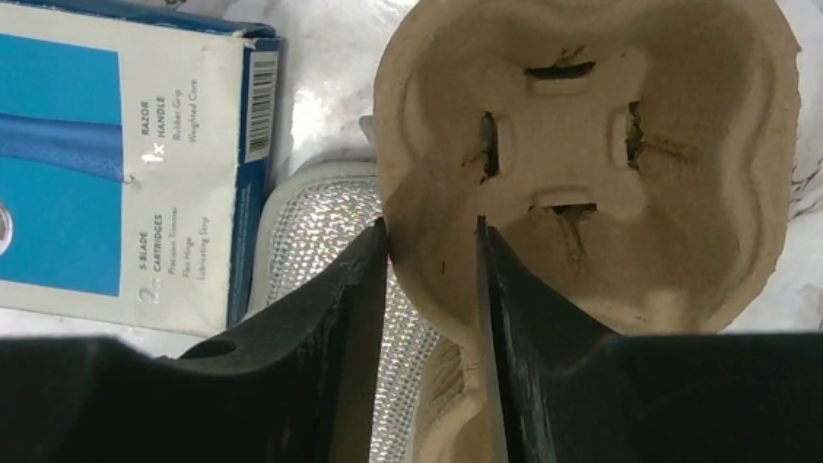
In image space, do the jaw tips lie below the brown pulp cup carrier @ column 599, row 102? Yes
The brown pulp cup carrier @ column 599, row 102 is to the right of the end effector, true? Yes
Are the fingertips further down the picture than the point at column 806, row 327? No
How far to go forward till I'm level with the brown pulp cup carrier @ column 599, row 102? ~5.4 centimetres
